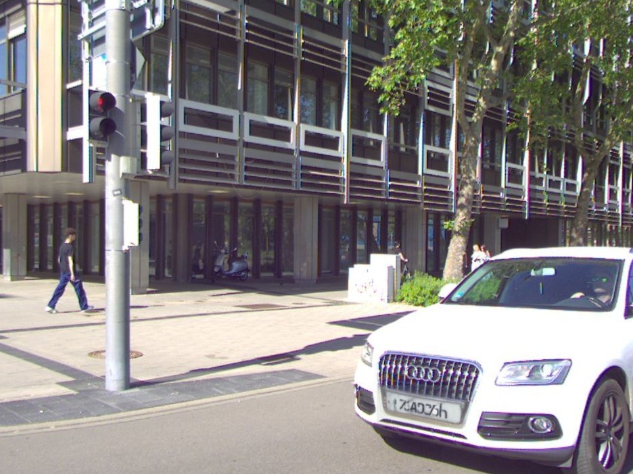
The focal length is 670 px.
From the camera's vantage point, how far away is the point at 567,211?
38.6 metres

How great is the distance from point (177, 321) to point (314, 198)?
11.9 meters

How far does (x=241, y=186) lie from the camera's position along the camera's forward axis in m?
20.9

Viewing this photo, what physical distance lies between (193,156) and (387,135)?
9404mm

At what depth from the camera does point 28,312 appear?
1348 cm

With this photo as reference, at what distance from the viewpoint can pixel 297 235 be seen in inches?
954

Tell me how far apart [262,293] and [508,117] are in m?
18.4

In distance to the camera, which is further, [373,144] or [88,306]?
[373,144]

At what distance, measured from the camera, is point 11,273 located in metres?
22.9

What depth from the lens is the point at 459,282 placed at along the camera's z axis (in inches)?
263

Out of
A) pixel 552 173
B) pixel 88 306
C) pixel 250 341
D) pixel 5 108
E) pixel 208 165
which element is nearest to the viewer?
pixel 250 341

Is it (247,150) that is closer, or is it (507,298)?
(507,298)

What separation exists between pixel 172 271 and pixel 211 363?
47.7ft

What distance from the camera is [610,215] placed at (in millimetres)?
44264

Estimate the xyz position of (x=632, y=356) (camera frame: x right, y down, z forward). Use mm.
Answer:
(2227, 815, 4958)

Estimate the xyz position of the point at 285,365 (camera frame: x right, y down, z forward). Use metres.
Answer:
(-0.43, 1.69, 9.13)

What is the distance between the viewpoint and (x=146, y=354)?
31.0 feet

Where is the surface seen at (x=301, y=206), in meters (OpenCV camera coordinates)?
(-0.54, -1.05, 24.08)

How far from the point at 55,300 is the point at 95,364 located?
590cm

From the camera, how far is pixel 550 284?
6985 mm

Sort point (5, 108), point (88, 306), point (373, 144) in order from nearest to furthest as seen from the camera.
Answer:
point (88, 306), point (5, 108), point (373, 144)

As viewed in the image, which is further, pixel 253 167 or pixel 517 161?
pixel 517 161

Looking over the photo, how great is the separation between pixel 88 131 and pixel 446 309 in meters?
4.17
